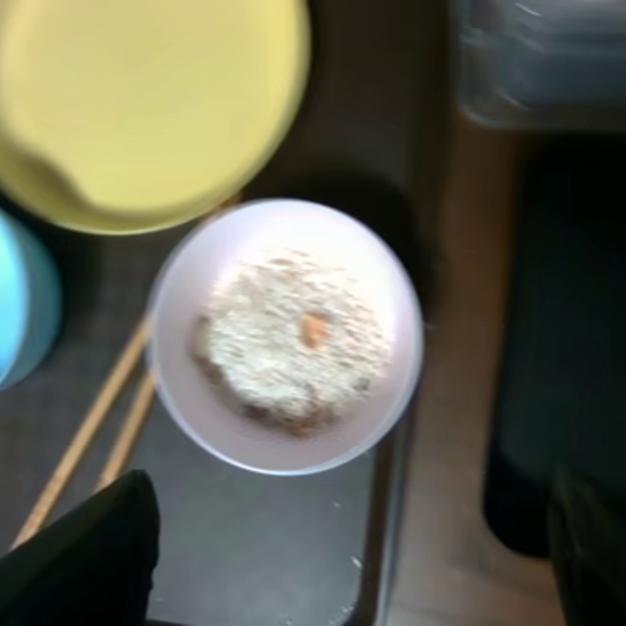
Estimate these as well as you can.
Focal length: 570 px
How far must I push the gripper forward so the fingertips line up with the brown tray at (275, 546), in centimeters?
14.5 cm

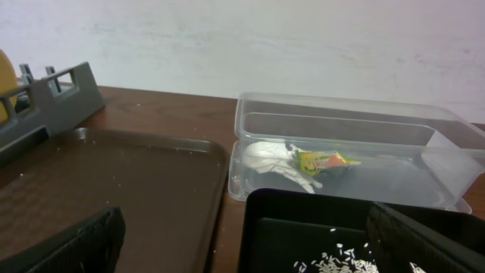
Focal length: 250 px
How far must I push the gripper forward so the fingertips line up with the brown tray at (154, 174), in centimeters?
23.0 cm

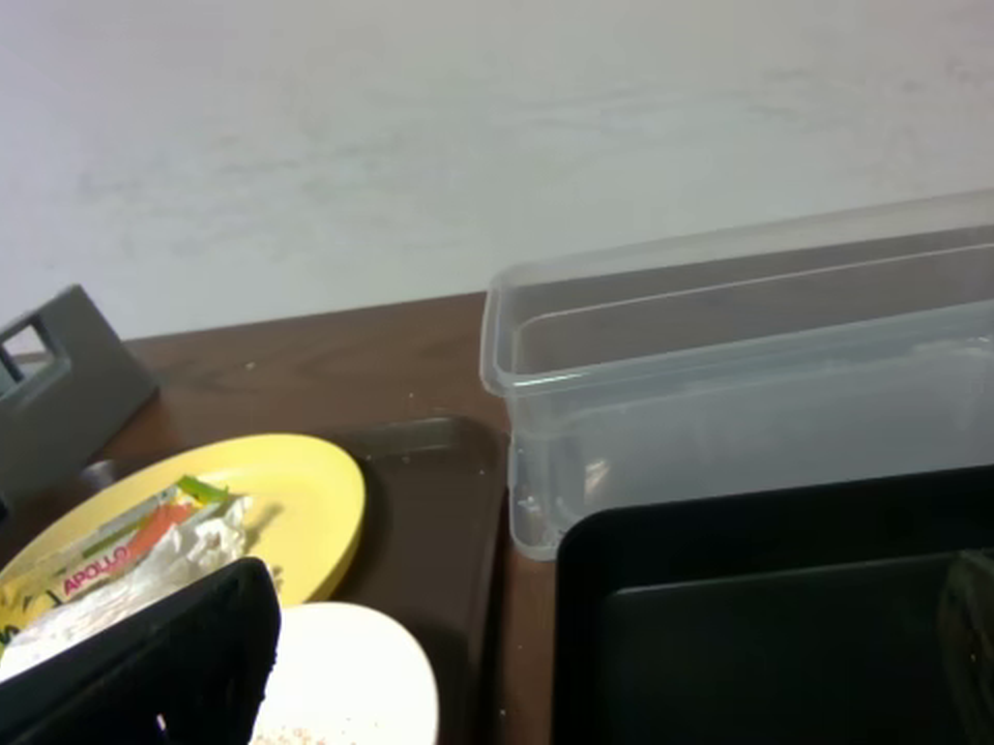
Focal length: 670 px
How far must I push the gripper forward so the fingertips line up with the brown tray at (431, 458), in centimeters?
27.8 cm

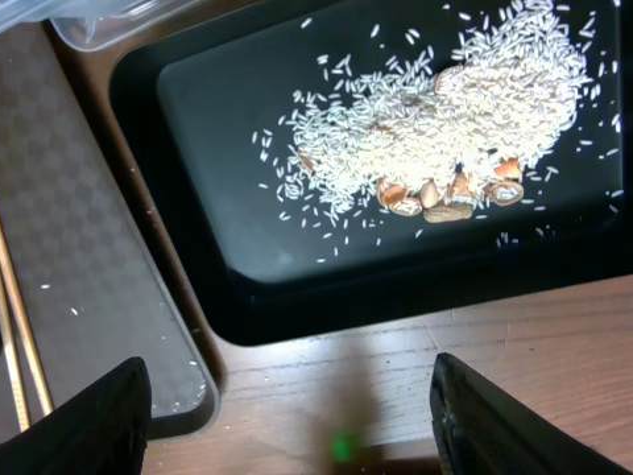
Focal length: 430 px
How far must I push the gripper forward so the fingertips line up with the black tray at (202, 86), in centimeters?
19.5 cm

